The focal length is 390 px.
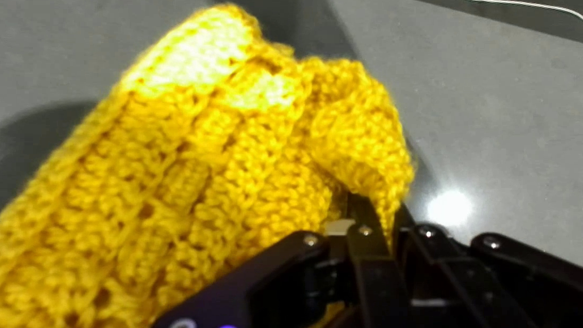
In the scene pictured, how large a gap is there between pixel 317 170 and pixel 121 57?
4.59 inches

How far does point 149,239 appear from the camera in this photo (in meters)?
0.13

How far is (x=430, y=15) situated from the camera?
240 millimetres

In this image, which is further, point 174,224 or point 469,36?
point 469,36

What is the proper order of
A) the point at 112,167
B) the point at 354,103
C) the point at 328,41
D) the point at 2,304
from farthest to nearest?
the point at 328,41, the point at 354,103, the point at 112,167, the point at 2,304

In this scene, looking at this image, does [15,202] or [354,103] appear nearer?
[15,202]

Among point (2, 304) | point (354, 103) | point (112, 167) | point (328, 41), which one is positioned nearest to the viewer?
point (2, 304)

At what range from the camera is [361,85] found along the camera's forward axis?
16.0cm

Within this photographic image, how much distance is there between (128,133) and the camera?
0.14 m

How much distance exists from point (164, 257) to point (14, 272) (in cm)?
4.2

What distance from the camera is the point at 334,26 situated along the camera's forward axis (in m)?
0.23

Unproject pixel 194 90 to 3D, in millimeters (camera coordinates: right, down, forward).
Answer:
(-36, -28, 149)

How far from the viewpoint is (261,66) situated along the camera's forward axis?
159 millimetres

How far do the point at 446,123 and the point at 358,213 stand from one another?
0.351 feet

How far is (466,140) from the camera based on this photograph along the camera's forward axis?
218mm

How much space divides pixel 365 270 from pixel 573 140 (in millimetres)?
207

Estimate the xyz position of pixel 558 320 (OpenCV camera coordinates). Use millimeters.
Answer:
(71, 41, 99)

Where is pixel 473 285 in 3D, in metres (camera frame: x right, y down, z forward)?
(0.044, 0.029, 0.092)

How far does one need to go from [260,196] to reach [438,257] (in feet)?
0.23

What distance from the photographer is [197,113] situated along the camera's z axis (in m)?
0.15

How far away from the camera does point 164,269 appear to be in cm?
13.0

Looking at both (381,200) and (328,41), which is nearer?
(381,200)

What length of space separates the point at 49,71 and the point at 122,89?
0.225 ft
